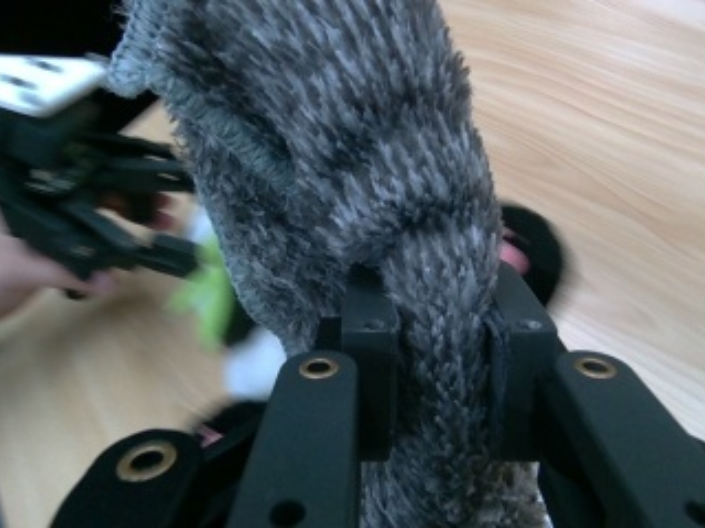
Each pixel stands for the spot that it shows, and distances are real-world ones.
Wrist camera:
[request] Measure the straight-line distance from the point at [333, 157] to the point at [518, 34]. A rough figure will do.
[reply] 38 centimeters
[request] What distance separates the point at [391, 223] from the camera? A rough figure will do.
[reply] 8 centimeters
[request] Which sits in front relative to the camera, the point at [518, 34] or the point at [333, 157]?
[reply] The point at [333, 157]
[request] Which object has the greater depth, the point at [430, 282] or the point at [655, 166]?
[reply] The point at [655, 166]
